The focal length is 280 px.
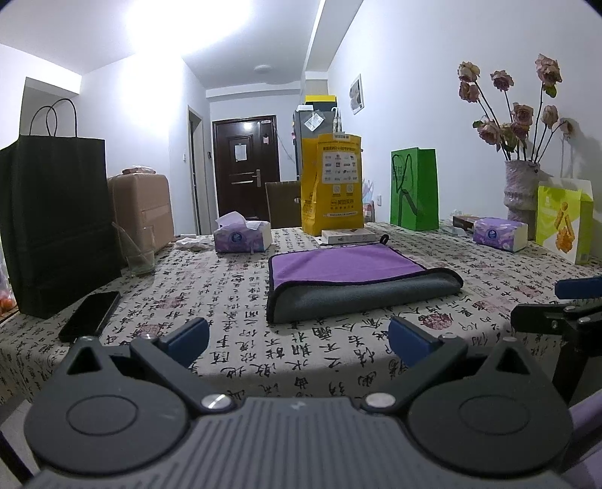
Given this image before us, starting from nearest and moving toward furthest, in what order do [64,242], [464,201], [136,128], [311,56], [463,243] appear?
[64,242]
[463,243]
[464,201]
[136,128]
[311,56]

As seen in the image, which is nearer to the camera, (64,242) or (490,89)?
(64,242)

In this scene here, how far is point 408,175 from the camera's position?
85.6 cm

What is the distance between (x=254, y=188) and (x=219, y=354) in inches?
188.58

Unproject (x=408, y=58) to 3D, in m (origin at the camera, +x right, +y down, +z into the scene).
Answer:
(0.670, -1.196, 1.343)

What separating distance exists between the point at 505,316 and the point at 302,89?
185.49 inches

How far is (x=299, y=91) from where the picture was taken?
175.60 inches

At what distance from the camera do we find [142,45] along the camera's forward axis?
2265 mm

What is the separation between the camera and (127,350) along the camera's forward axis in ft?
0.268

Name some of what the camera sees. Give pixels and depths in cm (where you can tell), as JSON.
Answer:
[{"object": "phone", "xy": [90, 315], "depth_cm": 34.3}, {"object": "black bag", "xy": [56, 222]}, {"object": "tissue pack", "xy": [242, 236], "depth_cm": 69.7}, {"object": "towel", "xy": [350, 281]}, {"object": "counter", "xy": [263, 337], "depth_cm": 31.7}]

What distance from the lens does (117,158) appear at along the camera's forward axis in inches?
103.24

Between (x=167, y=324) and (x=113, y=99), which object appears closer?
(x=167, y=324)

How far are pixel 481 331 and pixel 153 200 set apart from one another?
80.4cm

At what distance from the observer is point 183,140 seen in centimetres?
325.1

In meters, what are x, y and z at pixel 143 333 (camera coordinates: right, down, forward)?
(-0.208, 0.109, 0.323)

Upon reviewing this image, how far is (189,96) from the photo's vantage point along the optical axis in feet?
11.204

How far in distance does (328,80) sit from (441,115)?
3004 millimetres

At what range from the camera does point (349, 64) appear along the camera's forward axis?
2.472 m
